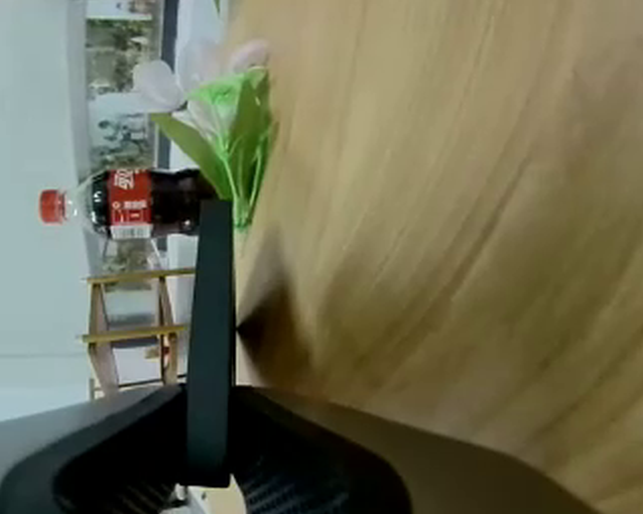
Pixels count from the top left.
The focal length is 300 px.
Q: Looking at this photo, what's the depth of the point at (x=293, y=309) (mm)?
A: 152
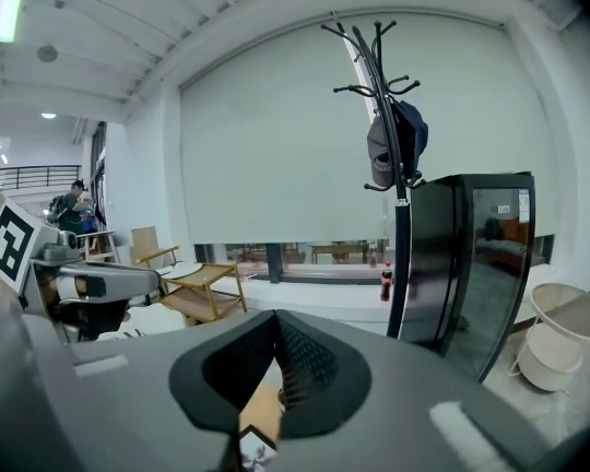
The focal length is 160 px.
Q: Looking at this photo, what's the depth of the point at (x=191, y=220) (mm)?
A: 1430
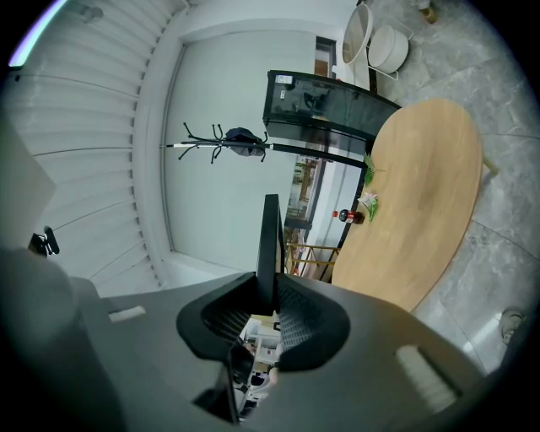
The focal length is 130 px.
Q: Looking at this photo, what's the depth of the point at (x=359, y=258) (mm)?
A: 509
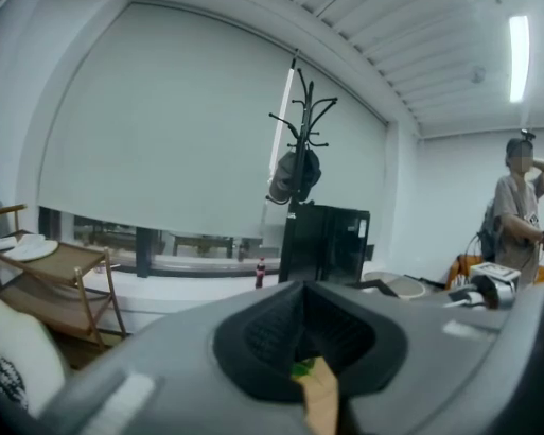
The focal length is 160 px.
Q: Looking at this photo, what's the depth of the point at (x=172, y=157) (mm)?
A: 904
